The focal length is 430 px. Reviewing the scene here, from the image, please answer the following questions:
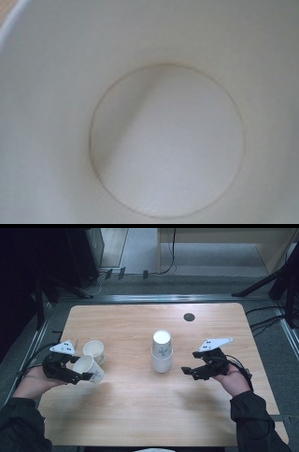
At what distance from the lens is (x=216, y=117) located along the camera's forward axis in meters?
0.129

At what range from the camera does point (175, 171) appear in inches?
5.17

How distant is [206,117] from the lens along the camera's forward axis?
0.130 meters

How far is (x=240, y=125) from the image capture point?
12.7 centimetres

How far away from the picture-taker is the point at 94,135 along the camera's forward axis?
13.3 centimetres

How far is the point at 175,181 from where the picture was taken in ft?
0.429

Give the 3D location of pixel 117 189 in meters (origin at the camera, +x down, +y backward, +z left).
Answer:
(0.024, -0.132, 0.010)

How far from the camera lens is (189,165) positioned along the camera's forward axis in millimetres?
131

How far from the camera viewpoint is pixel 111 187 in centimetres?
13.2

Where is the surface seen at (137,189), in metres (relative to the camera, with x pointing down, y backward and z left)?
(0.024, -0.132, 0.004)

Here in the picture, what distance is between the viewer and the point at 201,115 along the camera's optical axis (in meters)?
0.131
